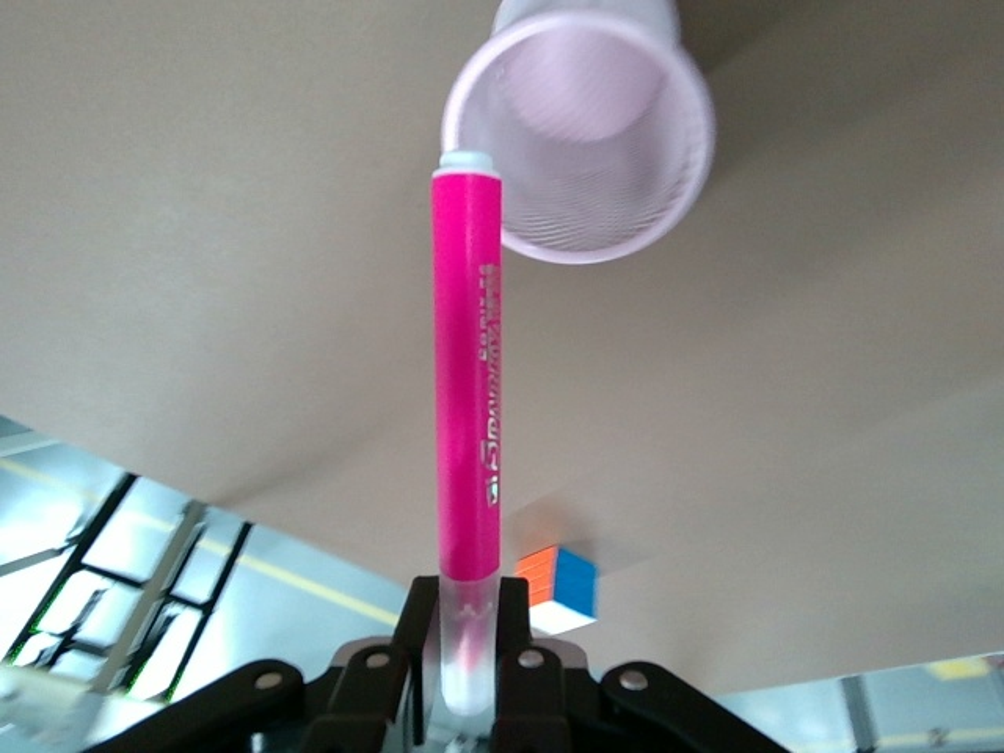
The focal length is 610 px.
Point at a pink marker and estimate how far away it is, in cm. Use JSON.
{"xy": [465, 181], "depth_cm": 11.5}
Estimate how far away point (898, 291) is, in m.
0.340
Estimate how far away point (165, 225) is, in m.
0.365
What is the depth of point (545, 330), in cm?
39.4
